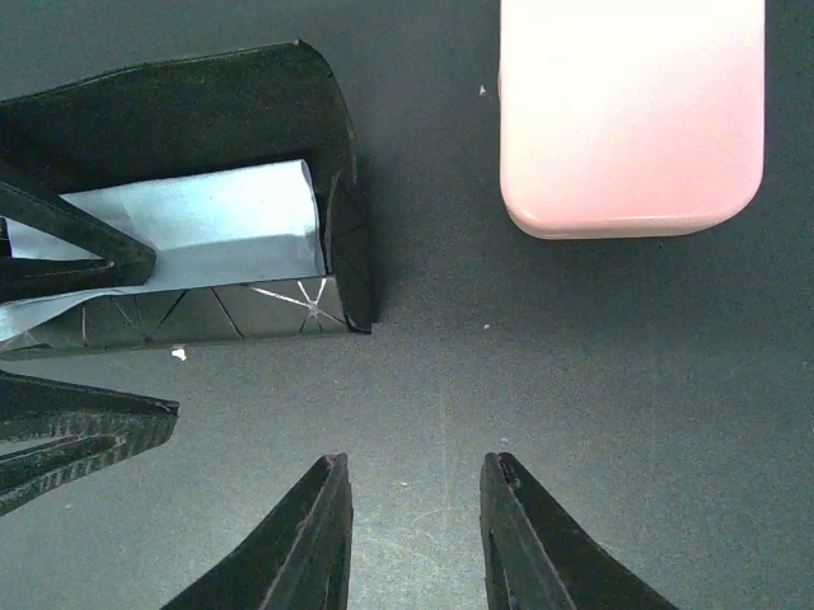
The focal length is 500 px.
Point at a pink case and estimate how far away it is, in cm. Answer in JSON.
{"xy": [631, 98], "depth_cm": 13.5}
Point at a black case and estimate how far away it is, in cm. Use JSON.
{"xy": [185, 117], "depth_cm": 16.1}
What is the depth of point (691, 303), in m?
0.160
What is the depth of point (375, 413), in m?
0.182
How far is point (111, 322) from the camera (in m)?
0.171
